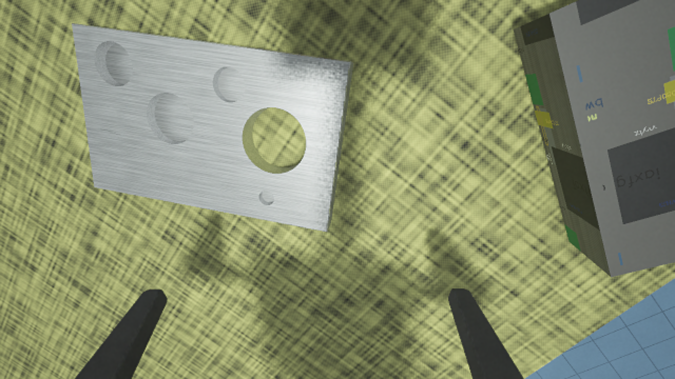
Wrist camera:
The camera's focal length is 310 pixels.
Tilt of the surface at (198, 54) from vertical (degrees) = 90
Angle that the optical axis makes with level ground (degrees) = 70
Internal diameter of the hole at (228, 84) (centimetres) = 1.5
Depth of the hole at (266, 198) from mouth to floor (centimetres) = 0.4
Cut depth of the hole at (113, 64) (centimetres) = 0.6
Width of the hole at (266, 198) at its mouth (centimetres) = 0.8
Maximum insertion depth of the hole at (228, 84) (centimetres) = 0.4
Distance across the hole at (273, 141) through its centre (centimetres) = 3.0
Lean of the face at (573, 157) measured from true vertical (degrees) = 0
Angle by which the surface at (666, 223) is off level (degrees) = 0
